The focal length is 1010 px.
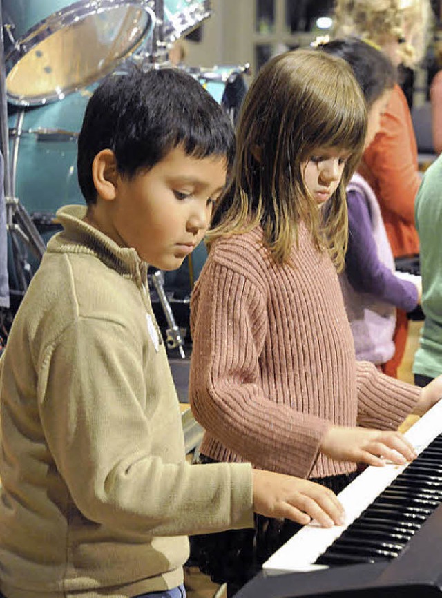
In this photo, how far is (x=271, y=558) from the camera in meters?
1.03

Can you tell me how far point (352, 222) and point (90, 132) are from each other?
1314 mm

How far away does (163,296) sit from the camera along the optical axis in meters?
3.53

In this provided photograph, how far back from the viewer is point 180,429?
123 cm

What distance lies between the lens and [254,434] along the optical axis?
1.40 metres

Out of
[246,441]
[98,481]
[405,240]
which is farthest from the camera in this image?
[405,240]

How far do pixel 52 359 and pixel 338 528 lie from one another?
37 cm

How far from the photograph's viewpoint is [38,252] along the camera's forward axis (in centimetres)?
339

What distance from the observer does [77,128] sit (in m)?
3.67

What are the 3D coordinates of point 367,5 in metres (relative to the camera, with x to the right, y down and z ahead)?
(0.48, -0.97, 3.33)

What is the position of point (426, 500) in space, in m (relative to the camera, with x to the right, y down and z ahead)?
(0.25, 0.24, 1.22)

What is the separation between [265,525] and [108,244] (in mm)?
637

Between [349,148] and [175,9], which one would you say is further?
[175,9]

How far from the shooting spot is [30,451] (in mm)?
1114

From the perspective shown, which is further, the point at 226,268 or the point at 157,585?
the point at 226,268

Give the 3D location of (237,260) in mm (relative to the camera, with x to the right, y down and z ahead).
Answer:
(25, -56, 1472)

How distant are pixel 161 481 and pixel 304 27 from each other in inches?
332

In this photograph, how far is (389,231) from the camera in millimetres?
3162

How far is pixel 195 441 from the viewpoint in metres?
2.99

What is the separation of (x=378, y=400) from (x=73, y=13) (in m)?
2.17

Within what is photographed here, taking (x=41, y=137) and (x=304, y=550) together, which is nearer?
(x=304, y=550)

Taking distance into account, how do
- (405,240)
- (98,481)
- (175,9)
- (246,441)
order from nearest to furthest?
(98,481) → (246,441) → (405,240) → (175,9)

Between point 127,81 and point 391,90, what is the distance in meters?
1.43
